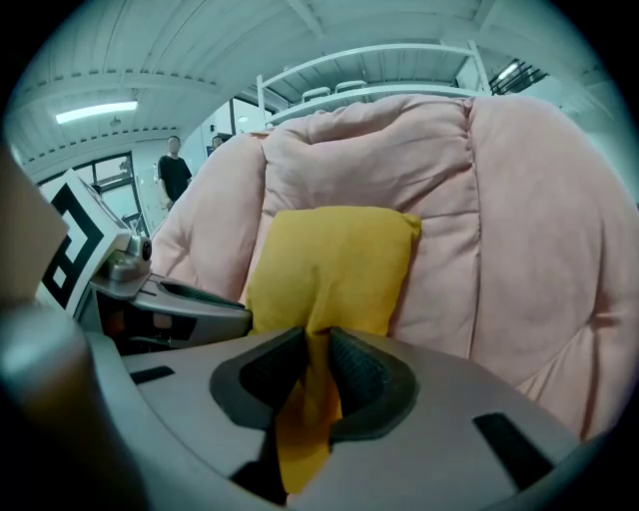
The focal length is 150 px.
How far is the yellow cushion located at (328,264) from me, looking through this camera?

4.9 in

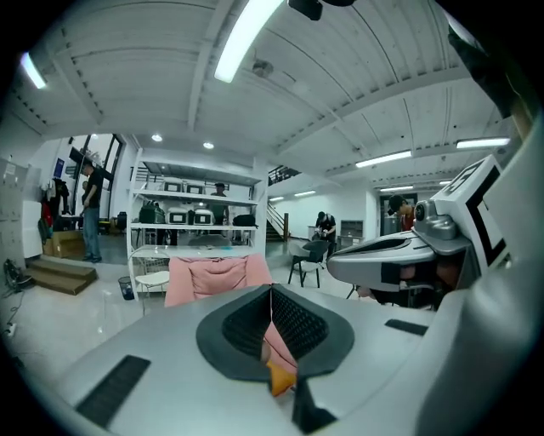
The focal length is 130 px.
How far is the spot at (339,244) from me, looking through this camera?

177.0 in

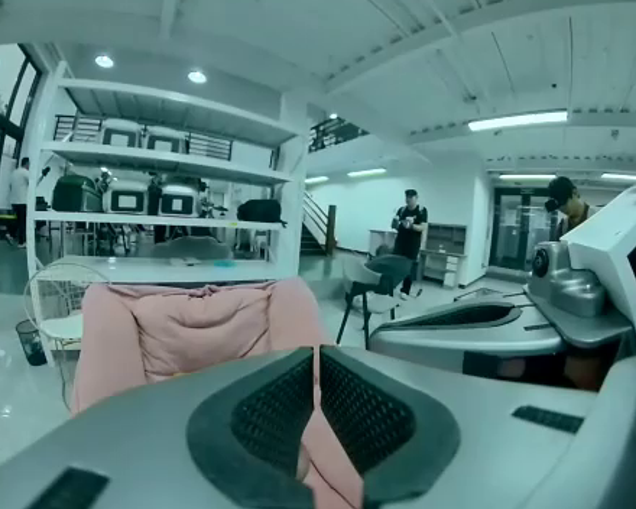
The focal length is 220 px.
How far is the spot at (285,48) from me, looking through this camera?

67.5 in

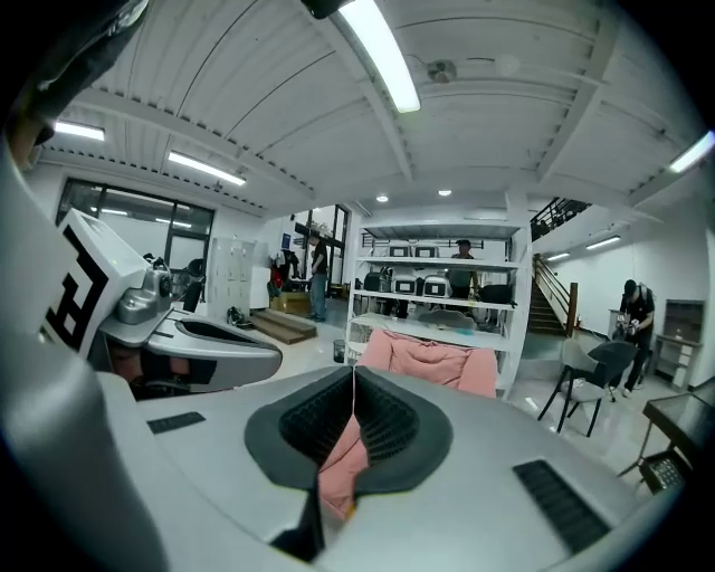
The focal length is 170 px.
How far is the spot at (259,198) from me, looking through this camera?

134.2 in

